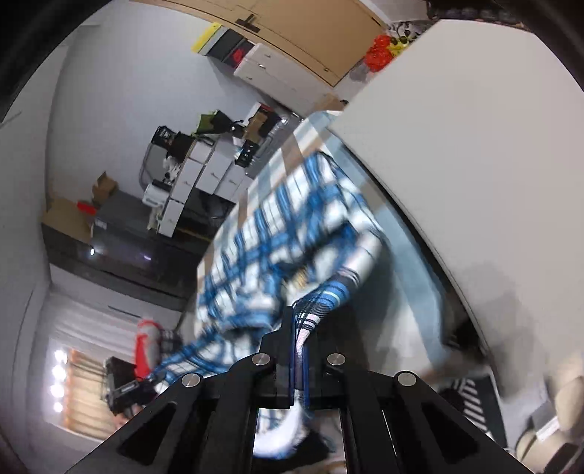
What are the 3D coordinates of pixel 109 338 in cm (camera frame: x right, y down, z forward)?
(-245.8, 128.6, 208.7)

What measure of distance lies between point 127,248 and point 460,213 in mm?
2229

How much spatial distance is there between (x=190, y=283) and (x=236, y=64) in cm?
195.8

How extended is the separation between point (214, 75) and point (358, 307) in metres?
1.79

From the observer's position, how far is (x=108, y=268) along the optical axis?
1854mm

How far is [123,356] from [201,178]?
8.557 feet

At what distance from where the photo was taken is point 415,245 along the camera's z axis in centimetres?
19.7

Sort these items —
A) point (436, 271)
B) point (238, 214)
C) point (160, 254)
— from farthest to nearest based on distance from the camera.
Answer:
point (160, 254) > point (238, 214) > point (436, 271)

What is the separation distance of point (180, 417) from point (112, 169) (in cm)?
236.9

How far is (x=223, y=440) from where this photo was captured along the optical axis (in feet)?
0.13

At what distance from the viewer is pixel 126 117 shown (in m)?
1.32

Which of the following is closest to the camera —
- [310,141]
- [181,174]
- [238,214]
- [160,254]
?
[310,141]

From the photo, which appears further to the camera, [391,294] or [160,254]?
[160,254]

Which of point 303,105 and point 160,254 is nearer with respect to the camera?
point 303,105

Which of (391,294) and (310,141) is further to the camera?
(310,141)

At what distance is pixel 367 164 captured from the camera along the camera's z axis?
23.7 cm

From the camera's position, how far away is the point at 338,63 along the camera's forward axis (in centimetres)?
133.1

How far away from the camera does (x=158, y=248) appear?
1.75 meters

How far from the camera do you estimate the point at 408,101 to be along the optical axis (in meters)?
0.21

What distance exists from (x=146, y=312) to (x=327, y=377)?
3.17 meters

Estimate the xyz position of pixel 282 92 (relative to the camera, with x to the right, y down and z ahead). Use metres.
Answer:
(-0.061, -0.835, 1.126)

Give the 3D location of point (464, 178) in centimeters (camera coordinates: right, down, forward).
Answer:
(13.7, -5.0, 13.9)

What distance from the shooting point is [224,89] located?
4.599ft
